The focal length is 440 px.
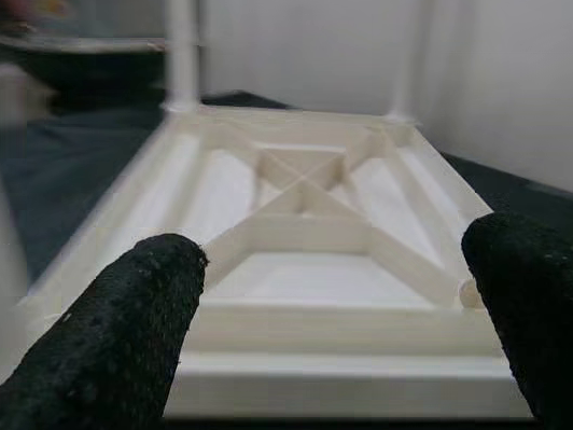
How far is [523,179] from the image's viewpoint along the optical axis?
0.568 metres

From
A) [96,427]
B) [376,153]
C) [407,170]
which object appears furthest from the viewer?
[376,153]

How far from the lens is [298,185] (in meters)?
0.394

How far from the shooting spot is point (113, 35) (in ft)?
2.848

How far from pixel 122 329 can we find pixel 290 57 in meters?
0.818

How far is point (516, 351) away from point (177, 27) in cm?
55.9

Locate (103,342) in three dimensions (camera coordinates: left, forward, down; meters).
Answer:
(0.026, 0.063, 0.018)

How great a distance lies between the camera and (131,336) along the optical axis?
68 mm

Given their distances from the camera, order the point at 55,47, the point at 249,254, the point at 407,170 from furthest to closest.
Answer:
the point at 55,47 > the point at 407,170 > the point at 249,254

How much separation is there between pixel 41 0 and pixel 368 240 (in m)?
0.893

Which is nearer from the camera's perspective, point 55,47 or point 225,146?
point 225,146

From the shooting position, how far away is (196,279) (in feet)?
0.332

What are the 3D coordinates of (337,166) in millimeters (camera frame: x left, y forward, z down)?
(-54, 467, -52)

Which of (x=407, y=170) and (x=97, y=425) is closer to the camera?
(x=97, y=425)

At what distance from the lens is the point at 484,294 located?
0.310 feet

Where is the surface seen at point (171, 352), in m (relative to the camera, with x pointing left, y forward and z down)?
(0.021, 0.083, 0.026)

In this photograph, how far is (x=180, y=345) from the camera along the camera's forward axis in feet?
0.292

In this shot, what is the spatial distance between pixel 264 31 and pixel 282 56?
65mm

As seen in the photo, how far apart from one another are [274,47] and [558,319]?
84.8cm

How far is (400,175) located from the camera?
19.08 inches

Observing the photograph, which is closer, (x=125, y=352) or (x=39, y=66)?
(x=125, y=352)

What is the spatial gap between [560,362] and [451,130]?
0.611 meters

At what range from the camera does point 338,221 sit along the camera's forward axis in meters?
0.348
